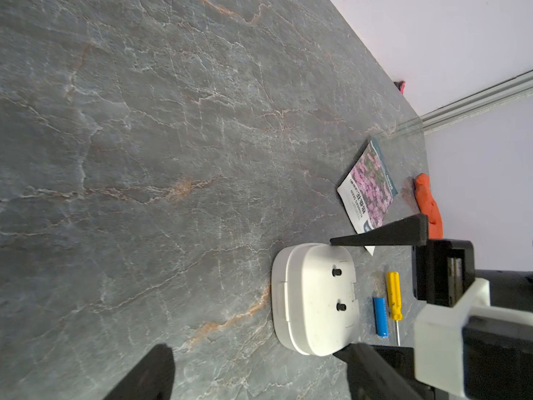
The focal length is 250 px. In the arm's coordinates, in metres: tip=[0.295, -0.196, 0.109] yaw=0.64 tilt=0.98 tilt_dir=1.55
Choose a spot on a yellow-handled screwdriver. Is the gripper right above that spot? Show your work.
Yellow-handled screwdriver: pixel (391, 277)
Going straight down, the gripper lands at: (162, 326)
Gap right in the image ≈ 0.345 m
Gap up in the image ≈ 0.033 m
Image right, in the arm's axes = (cos(yaw), sin(yaw)) = (cos(0.64), sin(0.64)) = (0.802, 0.597)
Image up, in the arm's axes = (-sin(yaw), cos(yaw)) = (-0.597, 0.802)
Move = gap right × image right + gap up × image up = 0.345 × (0.802, 0.597) + 0.033 × (-0.597, 0.802) = (0.257, 0.232) m
Target = tip + move = (0.295, -0.196) + (0.257, 0.232) = (0.552, 0.036) m
Distance to move = √(0.257² + 0.232²) = 0.346 m
Lined up (within 0.02 m)? 0.346 ≥ 0.02, so no
